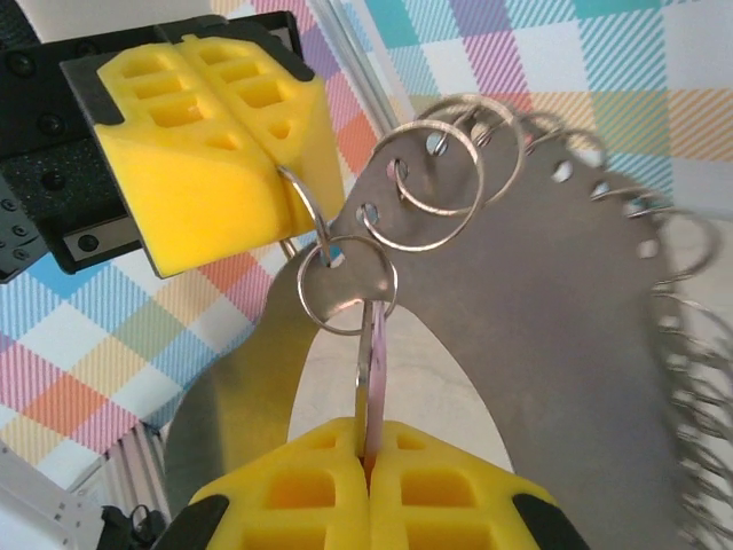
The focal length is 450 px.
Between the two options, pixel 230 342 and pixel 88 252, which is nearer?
pixel 88 252

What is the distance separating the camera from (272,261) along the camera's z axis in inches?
34.11

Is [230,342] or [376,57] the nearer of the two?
[376,57]

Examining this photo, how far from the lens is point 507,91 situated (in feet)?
2.096

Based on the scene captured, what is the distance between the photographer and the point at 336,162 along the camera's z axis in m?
0.102

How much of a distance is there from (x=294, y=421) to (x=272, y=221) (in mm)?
594

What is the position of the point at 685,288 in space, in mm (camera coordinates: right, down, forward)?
(361, 13, 497)

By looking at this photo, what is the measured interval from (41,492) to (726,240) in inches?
30.09

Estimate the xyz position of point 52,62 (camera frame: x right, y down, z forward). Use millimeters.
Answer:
(-82, -57, 118)

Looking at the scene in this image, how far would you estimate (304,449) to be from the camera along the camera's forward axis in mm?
78

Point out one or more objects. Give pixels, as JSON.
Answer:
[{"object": "small split ring", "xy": [344, 281]}]

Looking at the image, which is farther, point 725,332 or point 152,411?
point 152,411

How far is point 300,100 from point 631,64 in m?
0.534

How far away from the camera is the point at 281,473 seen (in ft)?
0.233

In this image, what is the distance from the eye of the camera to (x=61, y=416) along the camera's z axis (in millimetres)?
731

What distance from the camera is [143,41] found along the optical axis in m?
0.128

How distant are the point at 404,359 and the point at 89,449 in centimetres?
58.7

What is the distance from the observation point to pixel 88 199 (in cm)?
13.7
